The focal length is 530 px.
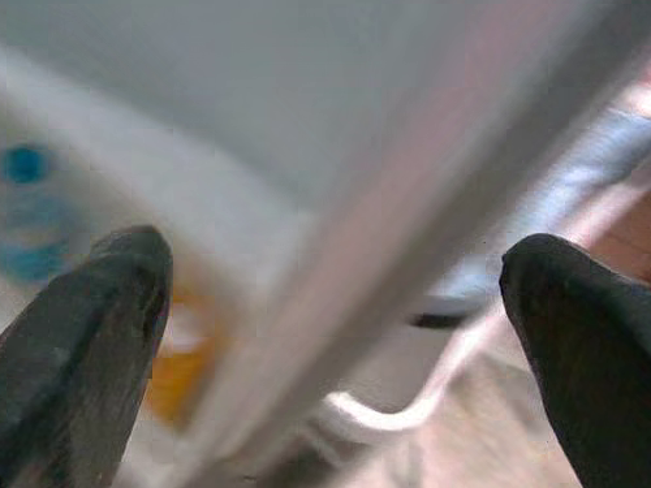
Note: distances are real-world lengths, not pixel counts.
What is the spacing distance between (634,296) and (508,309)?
0.030 meters

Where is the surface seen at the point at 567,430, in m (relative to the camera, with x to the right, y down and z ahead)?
(0.037, 0.029, 0.084)

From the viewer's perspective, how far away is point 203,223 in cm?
25.2

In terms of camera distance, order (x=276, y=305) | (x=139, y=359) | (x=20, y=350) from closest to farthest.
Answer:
(x=20, y=350) → (x=139, y=359) → (x=276, y=305)

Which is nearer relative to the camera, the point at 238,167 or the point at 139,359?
the point at 139,359

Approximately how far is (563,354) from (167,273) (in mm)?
68

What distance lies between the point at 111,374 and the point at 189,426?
14.05 inches

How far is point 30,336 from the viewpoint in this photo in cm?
6.1

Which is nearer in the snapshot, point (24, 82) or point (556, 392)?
point (556, 392)

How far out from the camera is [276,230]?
0.854 feet

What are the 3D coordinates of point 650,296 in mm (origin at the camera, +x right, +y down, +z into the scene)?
(45, 7, 74)

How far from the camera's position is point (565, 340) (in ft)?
0.275

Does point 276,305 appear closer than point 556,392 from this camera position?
No

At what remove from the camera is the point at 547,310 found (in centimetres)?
8.9

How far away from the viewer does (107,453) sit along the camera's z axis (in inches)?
2.88

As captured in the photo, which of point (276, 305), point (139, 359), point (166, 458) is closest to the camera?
point (139, 359)

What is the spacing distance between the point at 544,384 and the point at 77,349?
73mm

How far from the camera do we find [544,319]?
0.295 ft

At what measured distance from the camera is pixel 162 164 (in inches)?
10.32

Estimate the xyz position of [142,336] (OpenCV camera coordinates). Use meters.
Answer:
(-0.030, 0.015, 0.083)

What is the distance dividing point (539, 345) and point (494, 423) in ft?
3.217

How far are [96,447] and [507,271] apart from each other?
77mm

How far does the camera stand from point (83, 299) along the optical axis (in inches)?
2.66
